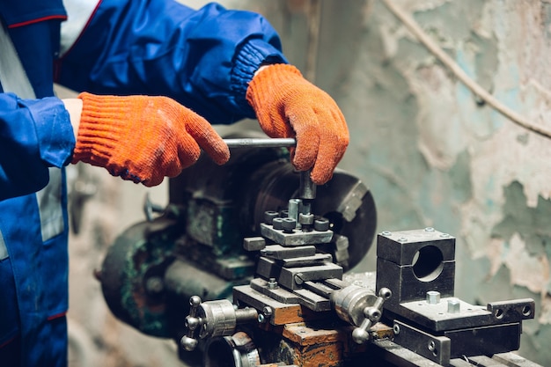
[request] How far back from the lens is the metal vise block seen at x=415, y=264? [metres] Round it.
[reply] 1.18 metres.
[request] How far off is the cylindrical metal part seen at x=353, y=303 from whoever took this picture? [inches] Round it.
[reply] 43 inches.
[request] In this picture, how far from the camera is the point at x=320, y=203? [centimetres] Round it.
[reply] 134 centimetres.
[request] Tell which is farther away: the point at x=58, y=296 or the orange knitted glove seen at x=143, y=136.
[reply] The point at x=58, y=296.
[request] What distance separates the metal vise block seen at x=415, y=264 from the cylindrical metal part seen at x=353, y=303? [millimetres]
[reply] 117 millimetres.
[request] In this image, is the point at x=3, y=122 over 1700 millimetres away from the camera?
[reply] No.
